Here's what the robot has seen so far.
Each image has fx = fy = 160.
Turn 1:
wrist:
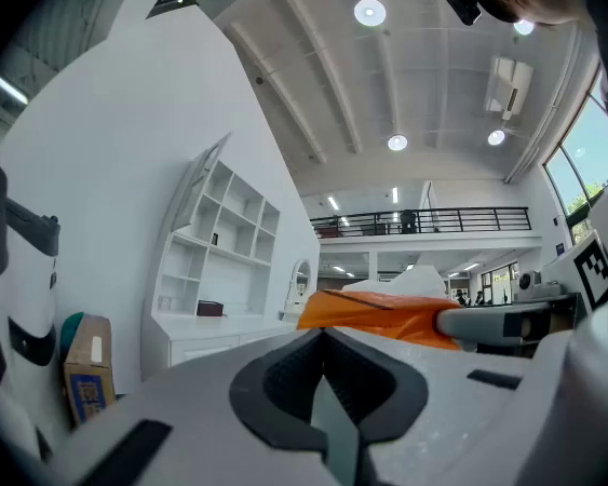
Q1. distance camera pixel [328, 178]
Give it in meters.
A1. 5.14 m.

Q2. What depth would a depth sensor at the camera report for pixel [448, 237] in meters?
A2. Estimated at 3.43 m.

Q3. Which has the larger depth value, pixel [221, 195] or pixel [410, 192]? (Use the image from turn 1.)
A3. Pixel [410, 192] lies farther out.

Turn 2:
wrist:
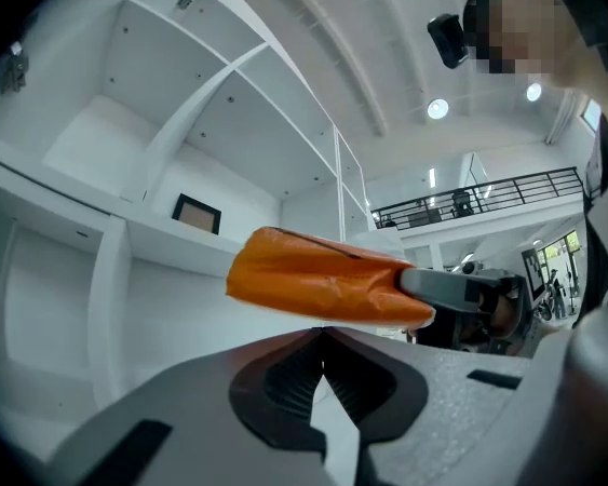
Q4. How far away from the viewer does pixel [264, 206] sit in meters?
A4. Its depth is about 0.55 m.

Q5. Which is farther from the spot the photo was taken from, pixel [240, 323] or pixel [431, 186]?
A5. Probably pixel [431, 186].

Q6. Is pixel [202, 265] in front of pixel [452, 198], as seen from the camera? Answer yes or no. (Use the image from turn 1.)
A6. yes

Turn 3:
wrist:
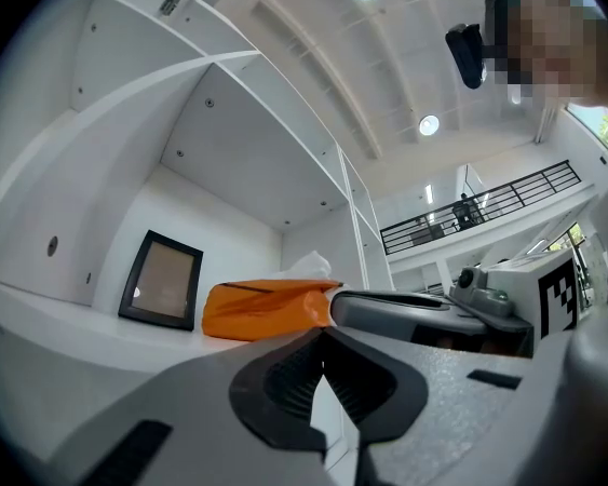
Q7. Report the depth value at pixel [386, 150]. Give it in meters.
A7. 3.72 m, roughly.

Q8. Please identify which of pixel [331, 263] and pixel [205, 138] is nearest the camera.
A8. It's pixel [205, 138].

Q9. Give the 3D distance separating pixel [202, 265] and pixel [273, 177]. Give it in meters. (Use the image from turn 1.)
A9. Close to 1.55 m.

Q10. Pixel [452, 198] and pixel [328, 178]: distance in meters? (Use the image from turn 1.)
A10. Straight line: 4.05 m.

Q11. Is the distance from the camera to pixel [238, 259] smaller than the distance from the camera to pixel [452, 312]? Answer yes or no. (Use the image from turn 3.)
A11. no

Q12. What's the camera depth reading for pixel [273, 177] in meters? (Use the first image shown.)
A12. Roughly 2.15 m.

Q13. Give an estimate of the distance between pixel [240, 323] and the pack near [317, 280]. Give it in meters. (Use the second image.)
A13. Roughly 0.40 m.

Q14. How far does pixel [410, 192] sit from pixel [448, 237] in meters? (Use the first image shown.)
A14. approx 2.29 m

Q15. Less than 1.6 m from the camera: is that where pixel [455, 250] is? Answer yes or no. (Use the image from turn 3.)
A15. no

